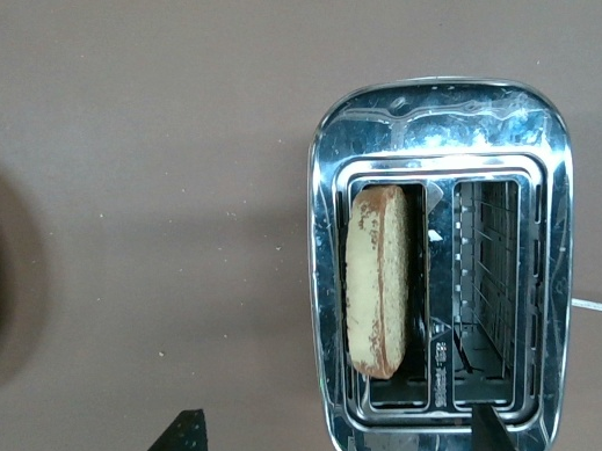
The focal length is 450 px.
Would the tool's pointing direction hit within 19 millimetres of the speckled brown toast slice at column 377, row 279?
no
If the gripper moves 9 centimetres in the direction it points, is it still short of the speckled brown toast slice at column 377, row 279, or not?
no
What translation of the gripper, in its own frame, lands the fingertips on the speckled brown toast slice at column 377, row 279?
right: 15 millimetres / up: 39 millimetres / forward: 61 millimetres
